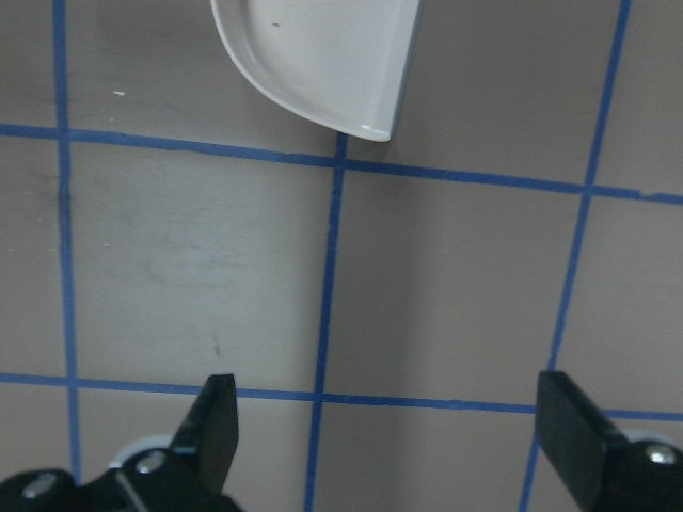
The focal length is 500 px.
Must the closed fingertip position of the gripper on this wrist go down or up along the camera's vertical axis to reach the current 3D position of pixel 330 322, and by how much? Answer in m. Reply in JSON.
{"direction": "down", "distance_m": 0.028}

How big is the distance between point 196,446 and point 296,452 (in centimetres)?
44.4

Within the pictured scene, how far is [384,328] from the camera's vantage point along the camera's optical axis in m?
0.494

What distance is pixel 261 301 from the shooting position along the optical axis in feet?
1.568

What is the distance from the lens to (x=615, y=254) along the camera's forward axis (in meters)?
0.493

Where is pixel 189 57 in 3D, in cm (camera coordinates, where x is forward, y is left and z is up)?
(42.2, 13.6, 16.7)

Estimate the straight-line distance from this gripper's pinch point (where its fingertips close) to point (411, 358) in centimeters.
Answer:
35.4

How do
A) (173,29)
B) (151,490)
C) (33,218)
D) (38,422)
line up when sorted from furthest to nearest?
1. (38,422)
2. (33,218)
3. (173,29)
4. (151,490)

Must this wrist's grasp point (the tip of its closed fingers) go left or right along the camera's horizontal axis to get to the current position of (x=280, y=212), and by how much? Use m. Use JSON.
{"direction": "left", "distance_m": 0.076}

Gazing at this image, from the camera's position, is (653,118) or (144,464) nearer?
(144,464)

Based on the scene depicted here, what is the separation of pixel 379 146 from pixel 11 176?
324 millimetres

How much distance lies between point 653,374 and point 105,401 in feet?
1.854

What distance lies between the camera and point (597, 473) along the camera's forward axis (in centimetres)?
10.7

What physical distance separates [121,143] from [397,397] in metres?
0.356

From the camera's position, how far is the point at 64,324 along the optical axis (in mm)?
469

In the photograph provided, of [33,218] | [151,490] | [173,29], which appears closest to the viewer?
[151,490]

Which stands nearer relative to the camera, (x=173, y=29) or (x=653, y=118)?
(x=173, y=29)

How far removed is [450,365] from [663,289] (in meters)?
0.229

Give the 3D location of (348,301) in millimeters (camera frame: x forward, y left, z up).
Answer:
(484, 2, -45)

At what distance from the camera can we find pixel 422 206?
1.533 ft

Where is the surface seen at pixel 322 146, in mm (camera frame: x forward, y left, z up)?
(448, 25, 97)

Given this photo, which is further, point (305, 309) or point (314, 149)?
point (305, 309)

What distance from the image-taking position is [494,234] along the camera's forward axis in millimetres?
479

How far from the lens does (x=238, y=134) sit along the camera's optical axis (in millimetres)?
440

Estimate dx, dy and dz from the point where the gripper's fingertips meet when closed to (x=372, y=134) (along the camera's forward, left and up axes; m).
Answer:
(0.269, -0.008, 0.142)

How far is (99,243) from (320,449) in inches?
11.74

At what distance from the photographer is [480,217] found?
1.554 ft
